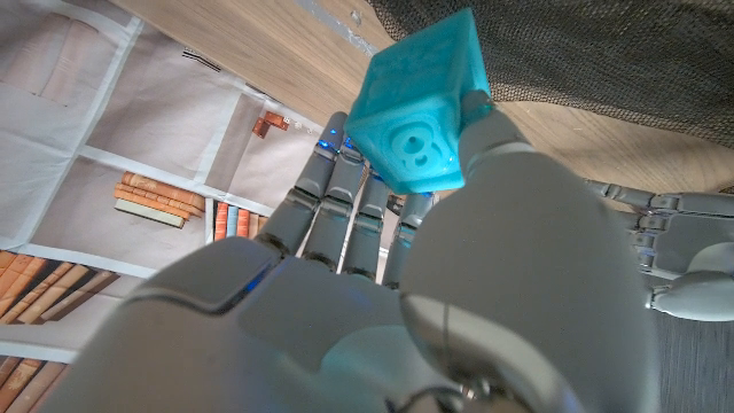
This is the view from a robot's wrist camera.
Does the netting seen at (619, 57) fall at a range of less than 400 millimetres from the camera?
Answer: yes
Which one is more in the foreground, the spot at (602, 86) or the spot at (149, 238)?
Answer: the spot at (602, 86)
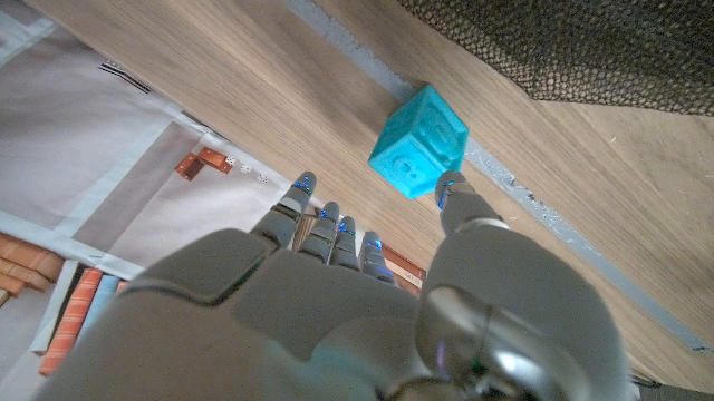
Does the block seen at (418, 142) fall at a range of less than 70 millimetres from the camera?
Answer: no
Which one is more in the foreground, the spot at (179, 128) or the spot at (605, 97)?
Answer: the spot at (605, 97)
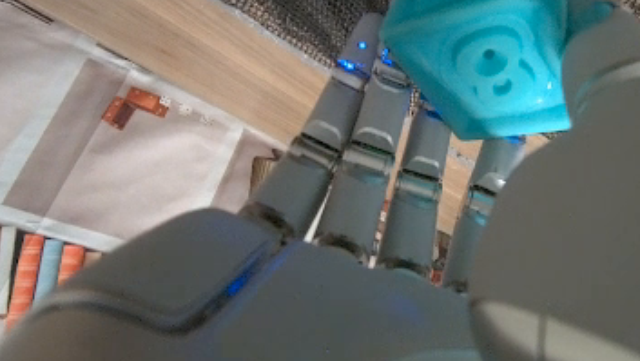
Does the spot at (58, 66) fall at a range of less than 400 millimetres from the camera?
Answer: no
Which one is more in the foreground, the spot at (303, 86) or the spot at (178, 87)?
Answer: the spot at (303, 86)
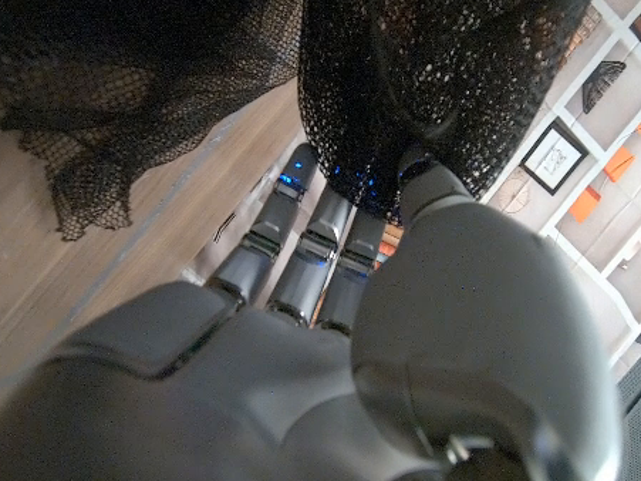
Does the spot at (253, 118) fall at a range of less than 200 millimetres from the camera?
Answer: no
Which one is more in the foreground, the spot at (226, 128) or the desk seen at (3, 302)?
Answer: the desk seen at (3, 302)
